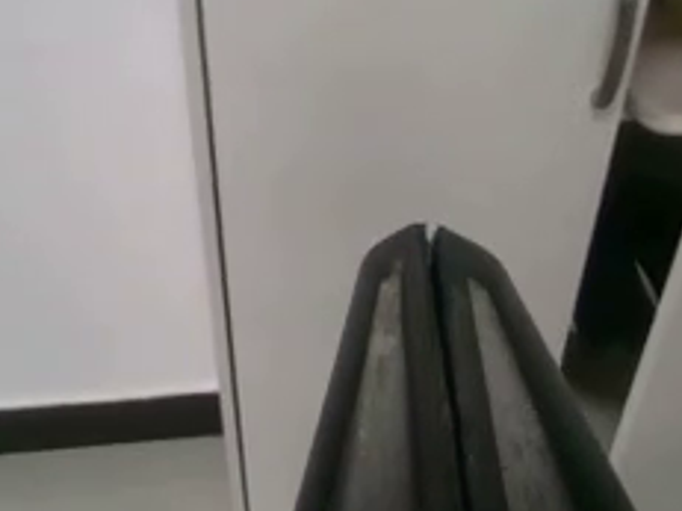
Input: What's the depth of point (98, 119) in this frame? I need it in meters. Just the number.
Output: 0.799
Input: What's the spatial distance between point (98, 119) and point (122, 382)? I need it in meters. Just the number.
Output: 0.314
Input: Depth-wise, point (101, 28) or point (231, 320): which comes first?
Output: point (231, 320)
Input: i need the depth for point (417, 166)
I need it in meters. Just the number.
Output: 0.544
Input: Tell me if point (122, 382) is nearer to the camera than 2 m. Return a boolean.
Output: True
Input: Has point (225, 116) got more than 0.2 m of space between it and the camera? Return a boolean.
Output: True
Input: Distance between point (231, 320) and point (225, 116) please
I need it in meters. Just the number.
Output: 0.144
